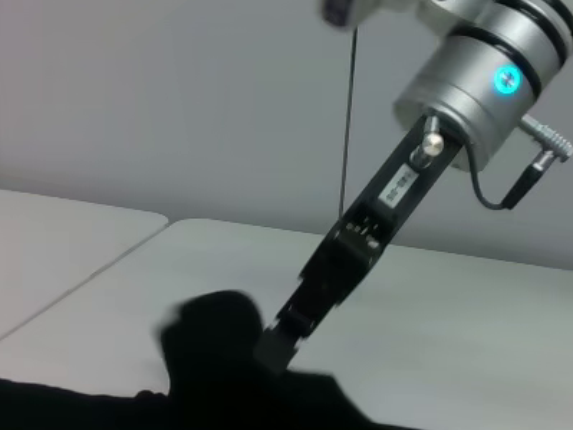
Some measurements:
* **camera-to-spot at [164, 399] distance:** 51.0 centimetres
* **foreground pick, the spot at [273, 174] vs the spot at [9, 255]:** the spot at [9, 255]
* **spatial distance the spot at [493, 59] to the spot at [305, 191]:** 43.2 centimetres
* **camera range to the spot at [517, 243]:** 82.4 centimetres
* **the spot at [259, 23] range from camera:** 83.0 centimetres
